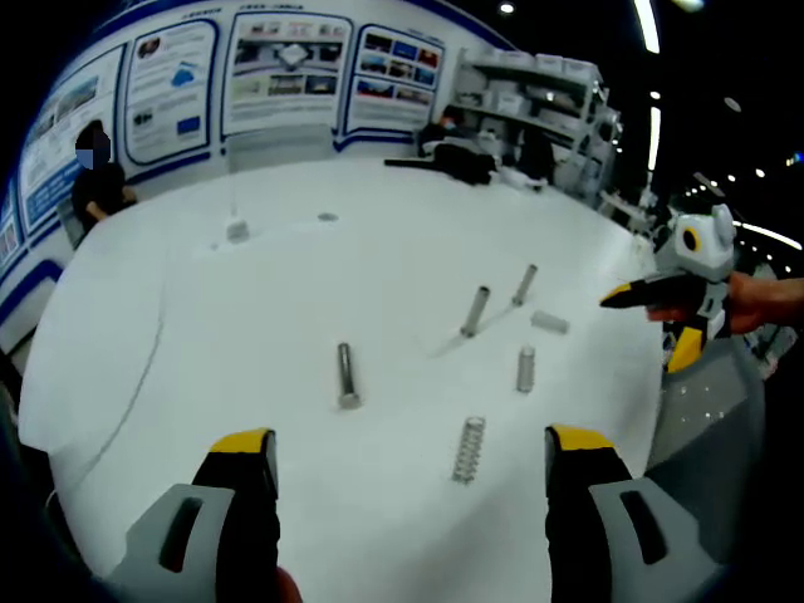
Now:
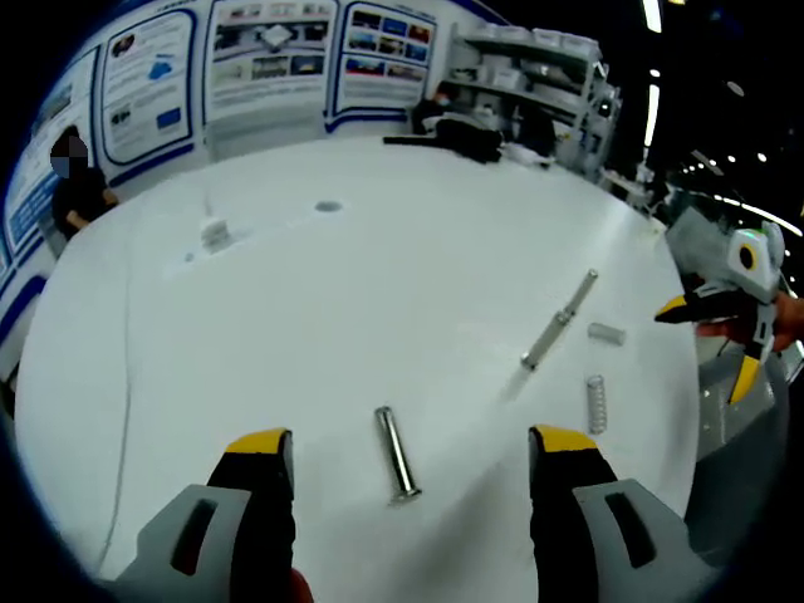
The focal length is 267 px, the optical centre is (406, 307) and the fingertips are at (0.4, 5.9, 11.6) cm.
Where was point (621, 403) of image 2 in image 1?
[561, 386]
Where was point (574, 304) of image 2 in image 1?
[521, 294]
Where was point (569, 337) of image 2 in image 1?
[511, 323]
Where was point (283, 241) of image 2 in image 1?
[290, 241]
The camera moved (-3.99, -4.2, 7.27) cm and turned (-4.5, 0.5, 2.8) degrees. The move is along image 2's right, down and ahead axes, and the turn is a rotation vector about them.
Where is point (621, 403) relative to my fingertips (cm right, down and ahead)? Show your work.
In image 1: (561, 386)
Lens distortion: too large to triangulate
Estimated depth ≈ 17.9 cm
Right of the camera ≈ 20.4 cm
Down from the camera ≈ 9.2 cm
Offset = (right, down, depth) - fingertips = (20.4, 9.2, 17.9) - (0.4, 5.9, 11.6) = (20.0, 3.3, 6.3) cm
Is that point where the fingertips would close? no
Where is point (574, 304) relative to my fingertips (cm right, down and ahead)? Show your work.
In image 1: (521, 294)
Lens distortion: too large to triangulate
Estimated depth ≈ 25.1 cm
Right of the camera ≈ 18.5 cm
Down from the camera ≈ -0.3 cm
Offset = (right, down, depth) - fingertips = (18.5, -0.3, 25.1) - (0.4, 5.9, 11.6) = (18.1, -6.2, 13.5) cm
Is that point where the fingertips would close? no
